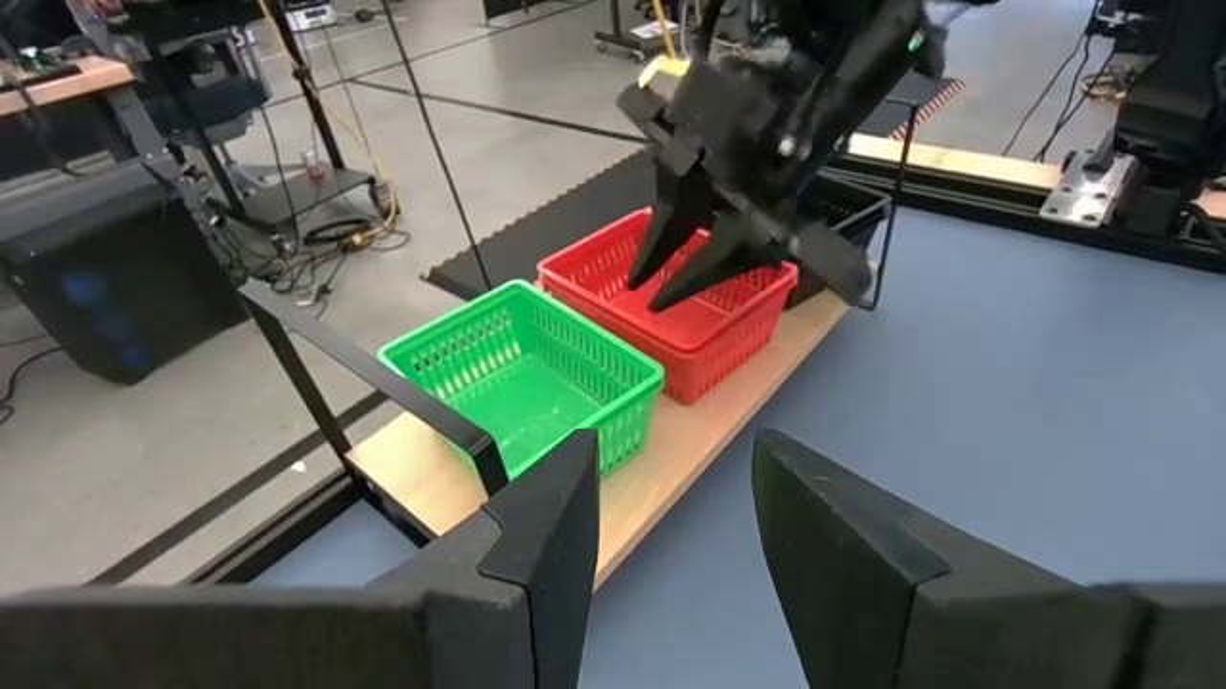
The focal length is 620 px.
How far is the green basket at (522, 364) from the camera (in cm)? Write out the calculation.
True span ≈ 14.5 cm
Edges: (461, 308), (625, 459)
Apparent span = √((625 − 461)² + (459 − 308)²) = 223 px
Distance from the camera = focal length × true span / apparent span = 620 × 14.5 / 223 = 40.3 cm
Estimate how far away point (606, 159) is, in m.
2.939
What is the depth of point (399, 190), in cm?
294.3
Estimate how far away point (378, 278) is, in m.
2.320
